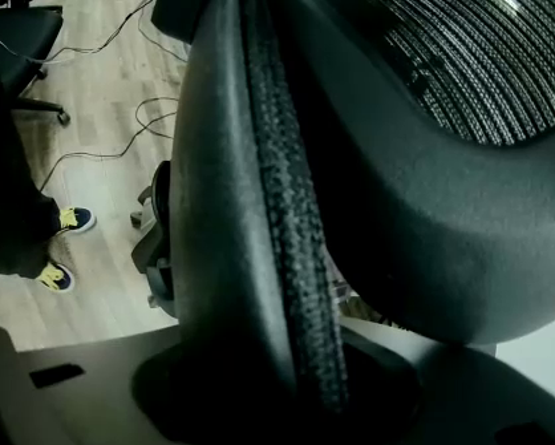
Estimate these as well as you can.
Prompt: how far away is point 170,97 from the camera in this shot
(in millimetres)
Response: 1076 mm

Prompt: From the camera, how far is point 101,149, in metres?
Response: 0.778 m

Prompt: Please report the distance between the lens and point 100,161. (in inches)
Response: 30.3 in

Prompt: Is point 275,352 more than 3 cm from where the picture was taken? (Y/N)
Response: Y

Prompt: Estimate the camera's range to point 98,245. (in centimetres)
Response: 71.8 cm

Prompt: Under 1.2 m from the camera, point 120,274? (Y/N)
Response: Y

